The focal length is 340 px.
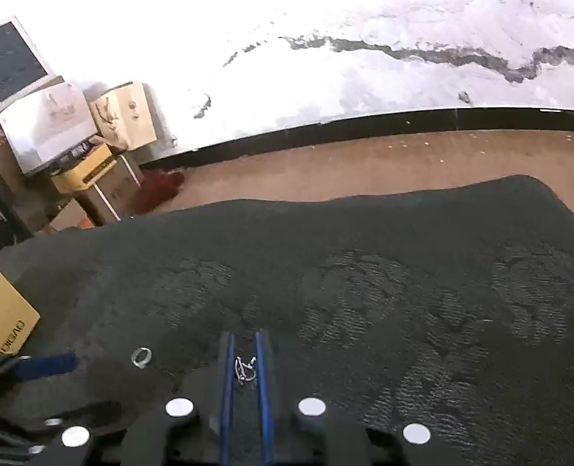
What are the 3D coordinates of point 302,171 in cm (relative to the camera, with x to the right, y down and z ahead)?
(6.6, -25.7, 138.6)

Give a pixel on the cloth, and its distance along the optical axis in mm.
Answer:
[434,313], 229 mm

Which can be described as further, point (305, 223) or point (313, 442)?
point (305, 223)

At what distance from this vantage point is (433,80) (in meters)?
1.209

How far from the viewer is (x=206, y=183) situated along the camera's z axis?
5.183 ft

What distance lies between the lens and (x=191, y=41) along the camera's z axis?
131.3cm

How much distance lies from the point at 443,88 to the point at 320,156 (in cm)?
63.2

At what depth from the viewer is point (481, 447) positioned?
0.472 ft

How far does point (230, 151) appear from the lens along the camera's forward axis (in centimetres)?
167.1

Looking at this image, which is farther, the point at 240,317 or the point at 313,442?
the point at 240,317

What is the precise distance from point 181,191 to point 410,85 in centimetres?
117.6

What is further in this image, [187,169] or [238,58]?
[187,169]

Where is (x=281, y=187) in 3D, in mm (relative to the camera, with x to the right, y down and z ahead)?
(-20, -178, 1328)

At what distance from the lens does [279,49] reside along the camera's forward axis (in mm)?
1286

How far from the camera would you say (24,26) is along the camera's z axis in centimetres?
127.3

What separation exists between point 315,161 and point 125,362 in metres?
1.255

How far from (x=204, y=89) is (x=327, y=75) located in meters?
0.582

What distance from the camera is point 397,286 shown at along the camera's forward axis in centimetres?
26.0
